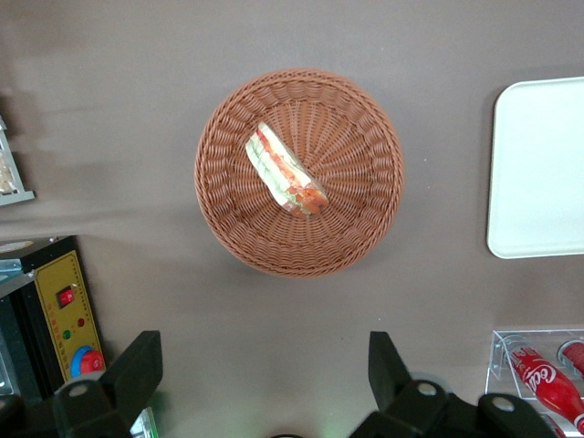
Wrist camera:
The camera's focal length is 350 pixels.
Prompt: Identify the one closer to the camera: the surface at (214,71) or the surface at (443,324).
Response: the surface at (214,71)

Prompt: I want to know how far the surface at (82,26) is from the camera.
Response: 0.509 meters

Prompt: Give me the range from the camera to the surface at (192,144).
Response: 0.545 meters

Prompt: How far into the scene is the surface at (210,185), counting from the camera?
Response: 0.516 meters

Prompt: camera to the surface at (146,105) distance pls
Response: 0.533 meters

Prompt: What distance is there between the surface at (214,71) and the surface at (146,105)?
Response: 0.117 meters

